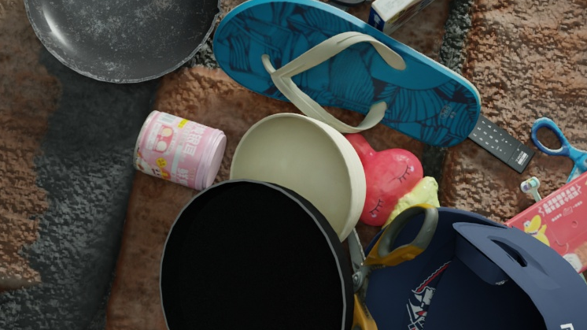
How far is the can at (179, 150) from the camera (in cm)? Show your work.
Edges: (137, 137), (221, 163)
Real span ≈ 9.1 cm
Apparent span = √((221 − 137)² + (163 − 137)²) = 88 px
Focal length ≈ 720 px
Distance from the camera = focal length × real span / apparent span = 720 × 9.1 / 88 = 74.5 cm
